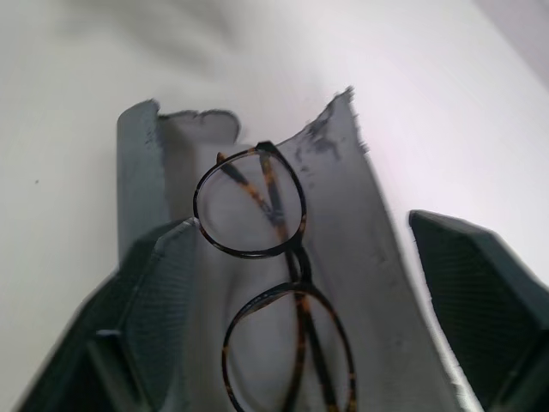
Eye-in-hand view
What's the z-distance of the spot at column 319, row 263 from the camera?
1) 86 mm 2) 24 mm 3) 46 mm 4) 162 mm
Answer:
4)
Estimate depth: the spot at column 161, row 260.
1) 71 mm 2) 147 mm
Answer:
1)
Does the camera see the spot at column 303, row 253 at a greater distance than the spot at column 246, row 50?
1) No 2) Yes
Answer:
1)
What depth does the camera see the spot at column 187, row 86 at?
1) 115 mm 2) 341 mm 3) 198 mm
Answer:
3)
Estimate how far from the lens the spot at column 238, row 284 is.
1) 293 mm 2) 148 mm 3) 75 mm
Answer:
2)
What's the camera's distance to the spot at column 284, row 315?
1) 286 mm 2) 147 mm
Answer:
2)
Next, the distance between the spot at column 319, row 263 and the spot at column 161, row 260.
1) 41 mm 2) 25 mm 3) 65 mm 4) 103 mm
Answer:
4)
